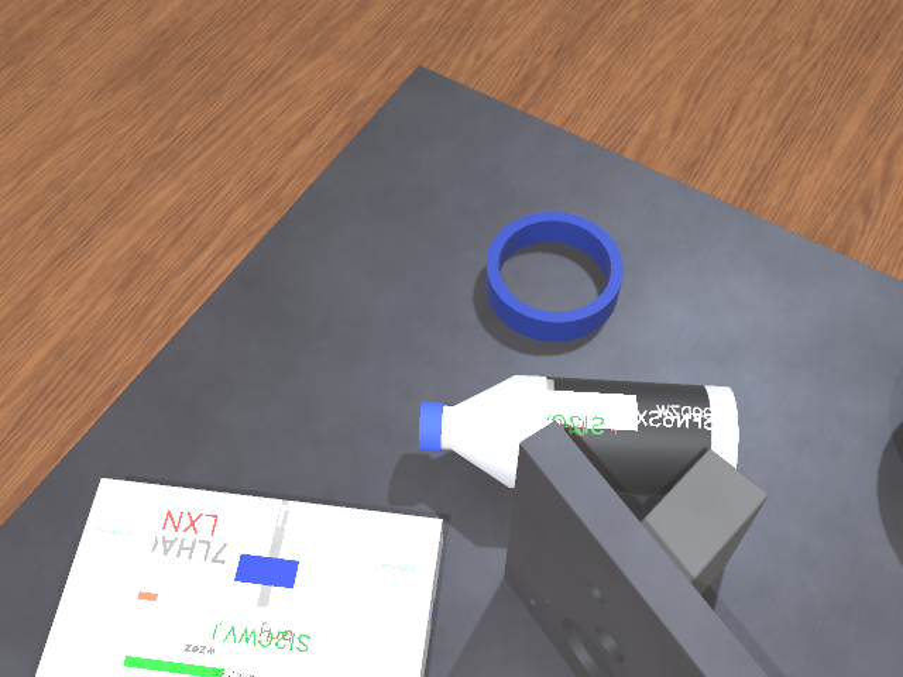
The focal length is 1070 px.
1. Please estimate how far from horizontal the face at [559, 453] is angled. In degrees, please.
0
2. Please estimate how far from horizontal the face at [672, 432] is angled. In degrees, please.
20
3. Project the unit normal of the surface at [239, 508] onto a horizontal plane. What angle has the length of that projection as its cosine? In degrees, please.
90
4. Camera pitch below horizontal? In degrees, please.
58
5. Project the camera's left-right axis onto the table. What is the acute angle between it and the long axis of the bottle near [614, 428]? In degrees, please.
4
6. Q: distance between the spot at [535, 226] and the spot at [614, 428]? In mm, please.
190
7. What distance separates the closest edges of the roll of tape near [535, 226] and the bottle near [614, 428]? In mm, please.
53
